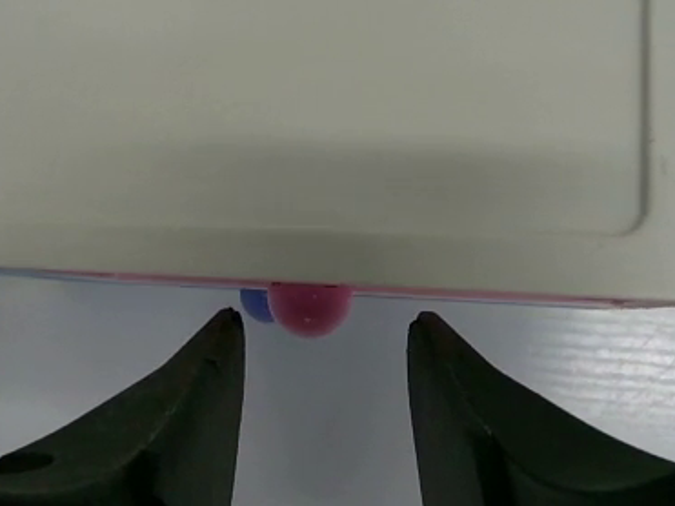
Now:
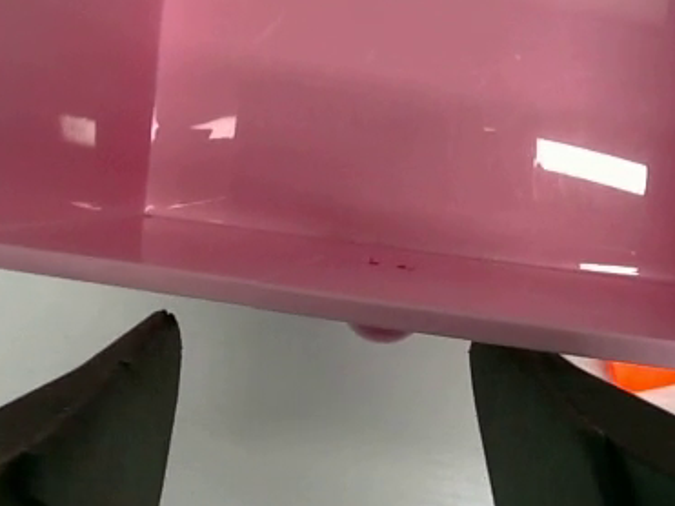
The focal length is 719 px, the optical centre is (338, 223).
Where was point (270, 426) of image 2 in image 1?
out of view
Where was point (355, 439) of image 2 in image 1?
out of view
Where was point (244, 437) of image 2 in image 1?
out of view
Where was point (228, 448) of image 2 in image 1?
out of view
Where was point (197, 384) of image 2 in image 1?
out of view
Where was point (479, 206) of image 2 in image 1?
out of view
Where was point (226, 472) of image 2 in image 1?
out of view
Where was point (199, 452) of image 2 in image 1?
out of view
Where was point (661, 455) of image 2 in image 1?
on the gripper
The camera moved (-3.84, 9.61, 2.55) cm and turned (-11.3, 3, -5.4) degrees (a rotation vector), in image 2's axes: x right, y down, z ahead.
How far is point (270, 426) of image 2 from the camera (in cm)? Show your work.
Match in image 1: out of view, so can't triangulate
Estimated depth ≈ 27.3 cm
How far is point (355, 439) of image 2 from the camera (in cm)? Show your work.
Match in image 1: out of view, so can't triangulate
Estimated depth ≈ 26.8 cm
